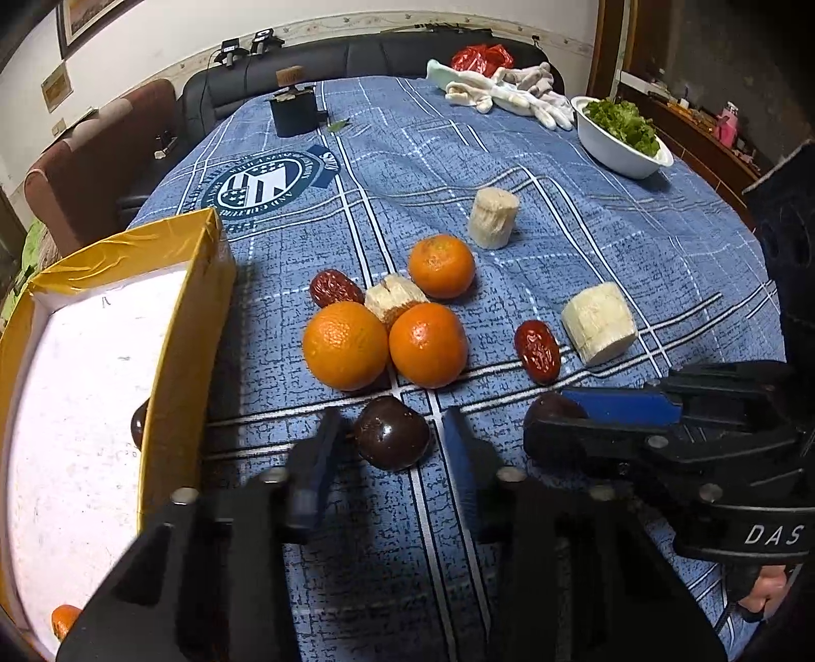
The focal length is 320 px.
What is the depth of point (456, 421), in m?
0.107
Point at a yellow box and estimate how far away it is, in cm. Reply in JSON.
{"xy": [173, 326], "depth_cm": 10.2}
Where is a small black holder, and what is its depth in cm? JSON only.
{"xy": [293, 112], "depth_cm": 29.6}
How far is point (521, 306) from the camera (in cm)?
15.4
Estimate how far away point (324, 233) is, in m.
0.200
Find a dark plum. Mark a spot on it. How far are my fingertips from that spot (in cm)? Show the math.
Where the fingertips would meet: pixel (391, 416), depth ≈ 13.1 cm
Dark plum: pixel (391, 433), depth ≈ 10.6 cm
Forward = object depth − fingertip depth = 10.6 − 13.1 = -2.5 cm
Right of the fingertips ≈ 0.0 cm
Down from the fingertips ≈ 0.0 cm
Straight-line distance = √(forward² + right² + down²) = √((-2.5)² + 0.0² + 0.0²) = 2.5 cm
